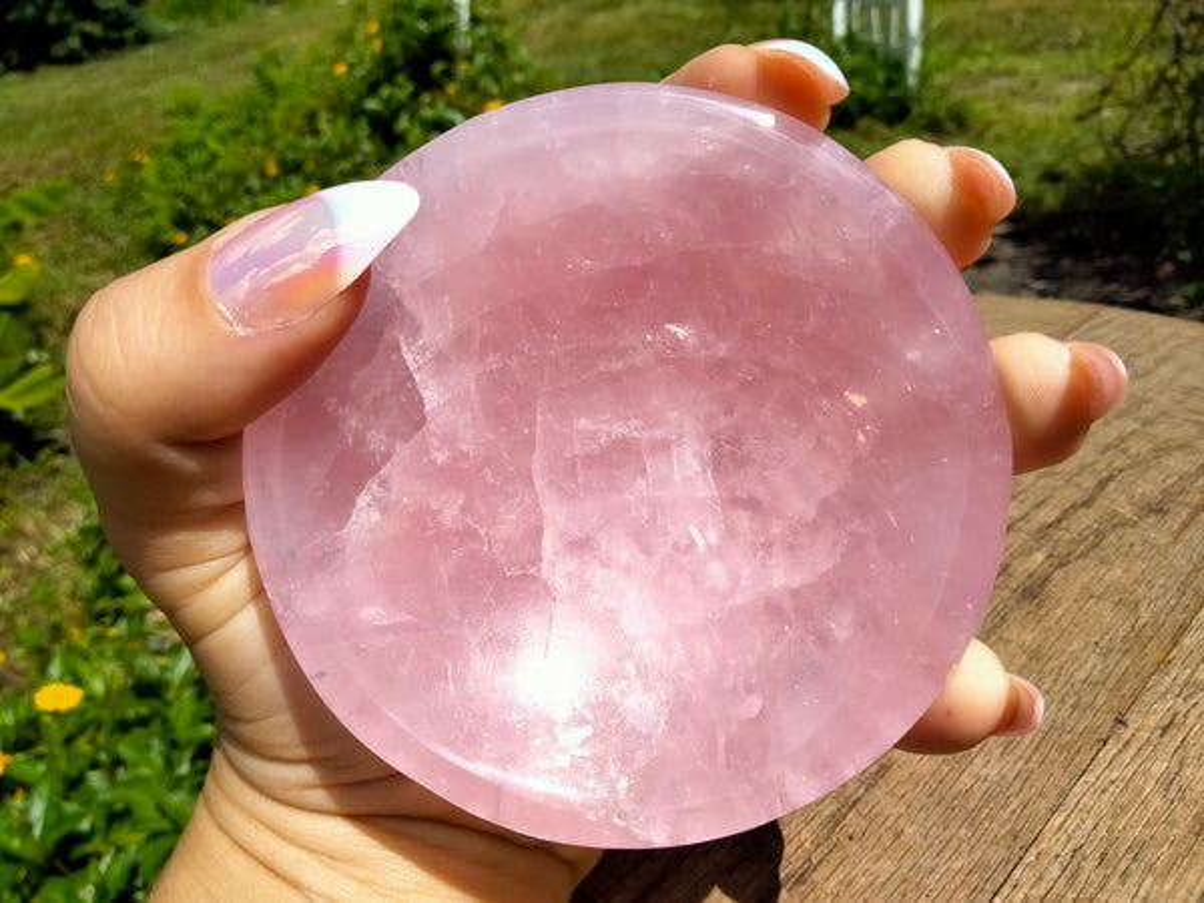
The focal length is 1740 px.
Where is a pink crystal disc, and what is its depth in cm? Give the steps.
Location: (637, 470)
Endpoints: (444, 795), (835, 145)
Span in pixels = √((835 - 444)² + (795 - 145)²) = 759 px
Actual span ≈ 9.4 cm
Distance from the camera = focal length · actual span / span in pixels = 1740 · 9.4 / 759 = 21.5 cm
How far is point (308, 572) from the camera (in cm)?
21.2
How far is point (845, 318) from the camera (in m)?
0.218
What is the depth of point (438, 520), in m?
0.214
